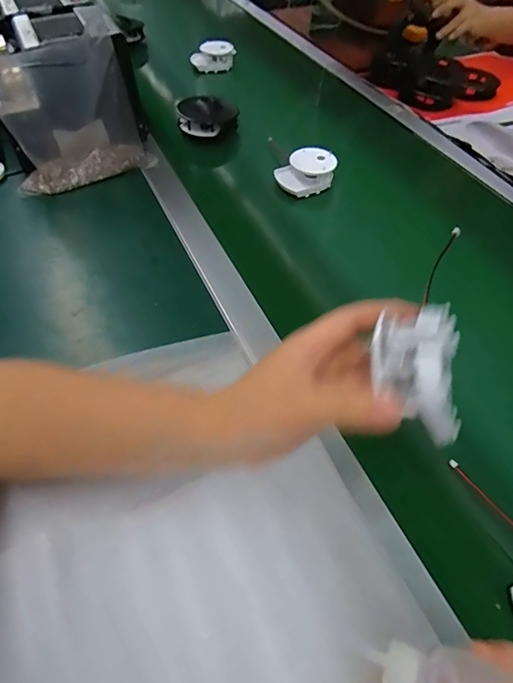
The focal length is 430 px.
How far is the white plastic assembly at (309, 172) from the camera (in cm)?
60.1
